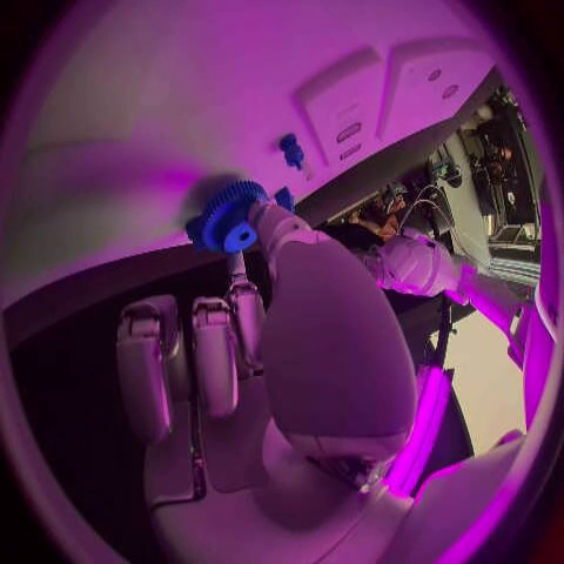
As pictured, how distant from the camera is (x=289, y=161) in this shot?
0.103m

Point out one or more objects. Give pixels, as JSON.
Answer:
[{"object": "gear", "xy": [229, 215]}]

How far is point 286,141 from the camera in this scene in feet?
0.314

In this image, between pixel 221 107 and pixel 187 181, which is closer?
pixel 221 107

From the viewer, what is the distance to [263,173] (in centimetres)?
12.5

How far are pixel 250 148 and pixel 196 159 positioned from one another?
0.117 feet

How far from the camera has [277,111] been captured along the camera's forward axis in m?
0.069

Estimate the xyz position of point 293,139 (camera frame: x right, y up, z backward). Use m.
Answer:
(0.011, 0.081, -0.095)

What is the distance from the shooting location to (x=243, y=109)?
0.060 meters

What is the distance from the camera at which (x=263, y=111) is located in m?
0.066

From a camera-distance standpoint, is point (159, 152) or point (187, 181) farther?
point (187, 181)

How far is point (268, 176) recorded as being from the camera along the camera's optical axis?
5.28 inches

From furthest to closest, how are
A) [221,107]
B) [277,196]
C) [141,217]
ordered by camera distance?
[277,196] > [141,217] > [221,107]

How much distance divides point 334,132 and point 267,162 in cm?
5.6

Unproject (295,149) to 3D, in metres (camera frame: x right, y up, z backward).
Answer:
(0.013, 0.074, -0.097)

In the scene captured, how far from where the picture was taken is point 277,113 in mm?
71

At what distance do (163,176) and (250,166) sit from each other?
0.063 metres
